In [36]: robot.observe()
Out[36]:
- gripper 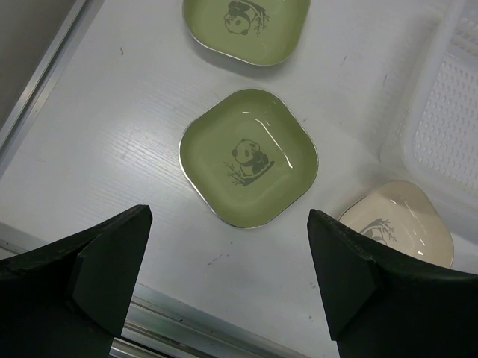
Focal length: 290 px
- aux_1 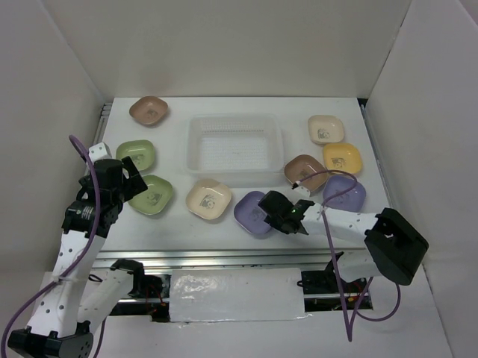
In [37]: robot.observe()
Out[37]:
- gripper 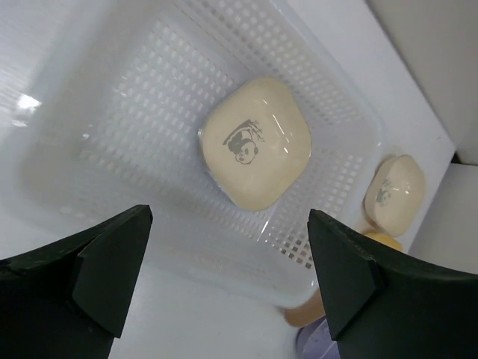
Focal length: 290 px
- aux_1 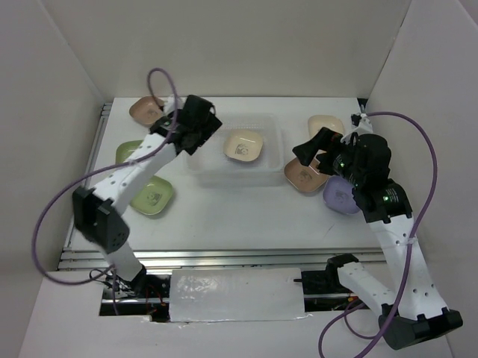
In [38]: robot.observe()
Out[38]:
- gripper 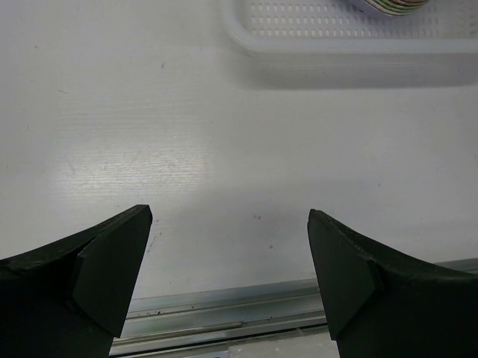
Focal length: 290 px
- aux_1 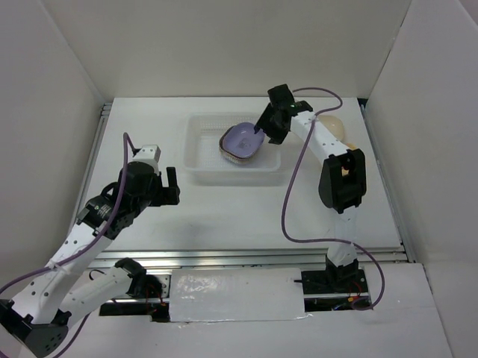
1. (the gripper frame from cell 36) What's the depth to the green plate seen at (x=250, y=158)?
14.4 inches.
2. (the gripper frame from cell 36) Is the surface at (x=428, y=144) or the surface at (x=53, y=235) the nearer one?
The surface at (x=53, y=235).
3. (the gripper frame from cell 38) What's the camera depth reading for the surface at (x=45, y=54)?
12.8 inches.
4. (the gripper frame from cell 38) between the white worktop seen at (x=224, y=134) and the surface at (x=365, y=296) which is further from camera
The white worktop seen at (x=224, y=134).
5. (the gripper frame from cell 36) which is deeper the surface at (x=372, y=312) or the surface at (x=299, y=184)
The surface at (x=299, y=184).
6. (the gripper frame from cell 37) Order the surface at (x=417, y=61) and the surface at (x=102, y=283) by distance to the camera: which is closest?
The surface at (x=102, y=283).
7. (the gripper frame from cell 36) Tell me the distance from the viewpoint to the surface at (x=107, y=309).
4.1 inches.
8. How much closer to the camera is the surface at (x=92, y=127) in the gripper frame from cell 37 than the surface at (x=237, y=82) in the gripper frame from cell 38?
2.0 inches.
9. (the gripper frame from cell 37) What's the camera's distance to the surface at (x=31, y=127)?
7.7 inches.
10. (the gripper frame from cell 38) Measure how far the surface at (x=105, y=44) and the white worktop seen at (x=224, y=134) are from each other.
6.7 inches.
